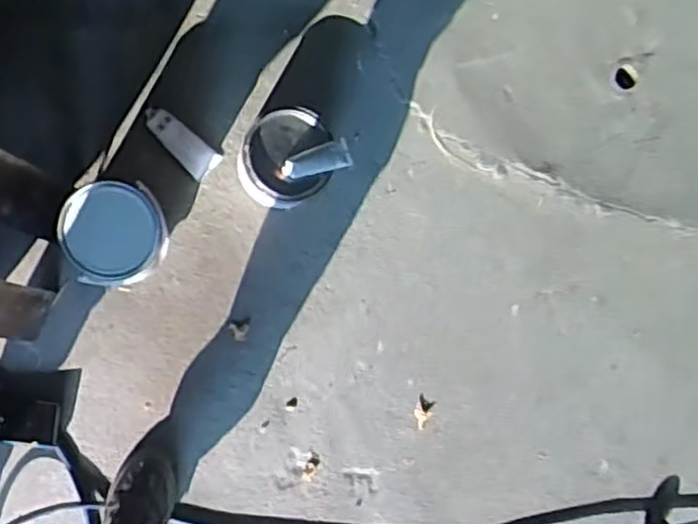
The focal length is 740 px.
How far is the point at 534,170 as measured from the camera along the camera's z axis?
1.340 m

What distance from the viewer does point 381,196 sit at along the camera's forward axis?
1307 mm

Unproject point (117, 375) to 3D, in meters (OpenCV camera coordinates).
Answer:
(-0.385, 0.189, 1.204)

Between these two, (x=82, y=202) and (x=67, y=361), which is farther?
(x=67, y=361)

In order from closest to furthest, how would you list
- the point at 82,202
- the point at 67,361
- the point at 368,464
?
the point at 82,202 < the point at 67,361 < the point at 368,464

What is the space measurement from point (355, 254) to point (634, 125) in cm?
51.5

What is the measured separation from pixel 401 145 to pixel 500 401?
0.480m

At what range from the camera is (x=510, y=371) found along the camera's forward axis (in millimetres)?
1325

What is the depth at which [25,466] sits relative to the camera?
3.797 feet

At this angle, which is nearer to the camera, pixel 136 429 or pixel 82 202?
pixel 82 202

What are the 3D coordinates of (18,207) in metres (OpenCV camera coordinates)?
(-0.518, -0.086, 1.134)

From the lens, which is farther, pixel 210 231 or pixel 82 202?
pixel 210 231

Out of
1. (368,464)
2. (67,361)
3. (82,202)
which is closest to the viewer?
(82,202)

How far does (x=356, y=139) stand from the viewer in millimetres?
1296

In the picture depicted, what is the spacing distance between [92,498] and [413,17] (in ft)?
3.186

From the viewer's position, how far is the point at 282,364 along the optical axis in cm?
127.4

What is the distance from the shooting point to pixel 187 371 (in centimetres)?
123.1

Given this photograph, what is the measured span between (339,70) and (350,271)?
346mm

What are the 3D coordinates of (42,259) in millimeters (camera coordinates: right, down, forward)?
(-505, -5, 1192)

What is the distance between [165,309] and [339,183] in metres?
0.359

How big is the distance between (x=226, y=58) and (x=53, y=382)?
24.03 inches

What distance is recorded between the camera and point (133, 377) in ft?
3.960

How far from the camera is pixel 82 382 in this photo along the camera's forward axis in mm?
1193
